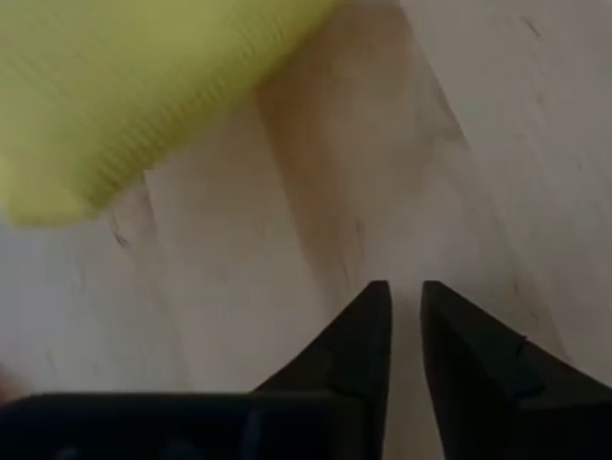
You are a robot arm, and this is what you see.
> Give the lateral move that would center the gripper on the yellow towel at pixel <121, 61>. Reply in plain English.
The left/right gap between the gripper fingers and the yellow towel at pixel <121, 61> measures 5.4 cm left.
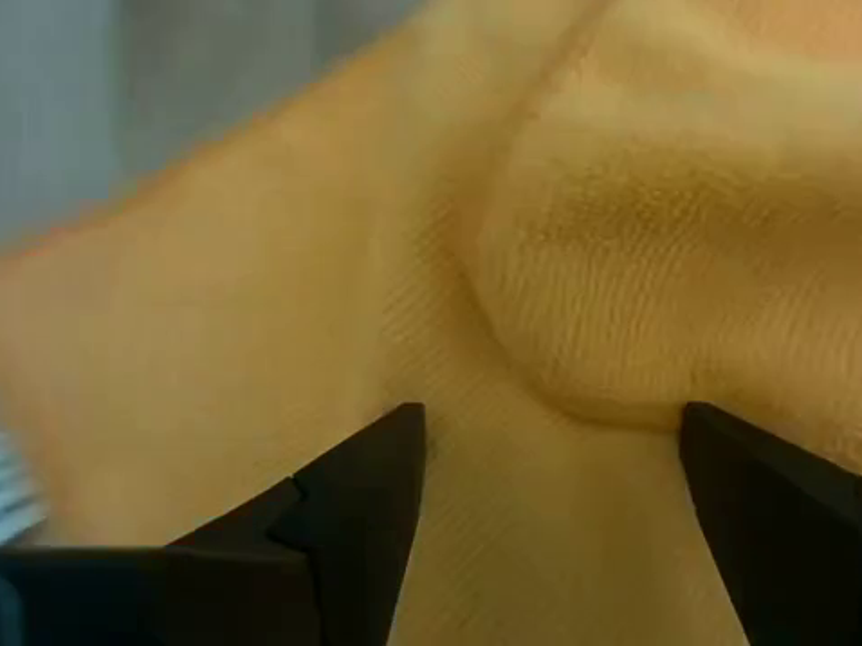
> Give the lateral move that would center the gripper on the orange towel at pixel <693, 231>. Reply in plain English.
The left/right gap between the gripper fingers and the orange towel at pixel <693, 231> measures 2.2 cm right.
